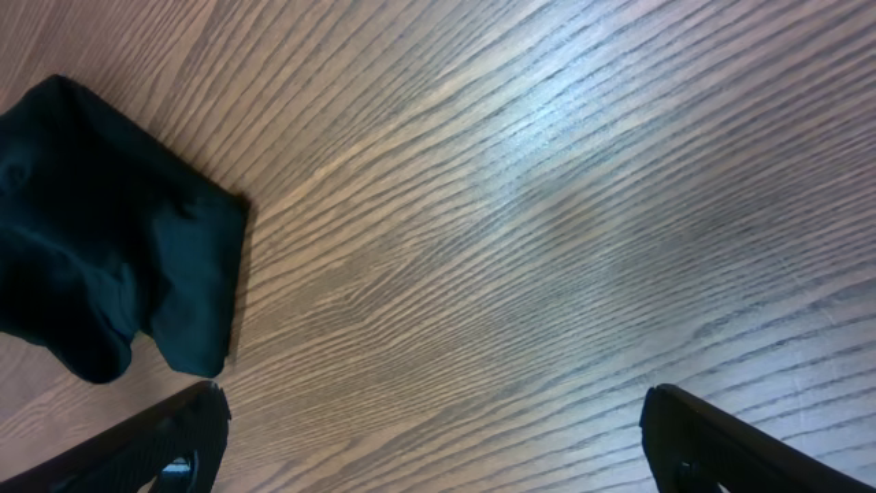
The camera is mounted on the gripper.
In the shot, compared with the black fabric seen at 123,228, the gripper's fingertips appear lower.
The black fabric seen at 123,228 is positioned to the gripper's left.
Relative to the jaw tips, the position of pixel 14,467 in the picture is lower.
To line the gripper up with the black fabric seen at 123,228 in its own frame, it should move 0.23 m to the left and 0.05 m down.
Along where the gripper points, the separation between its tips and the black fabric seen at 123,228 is 0.22 m.
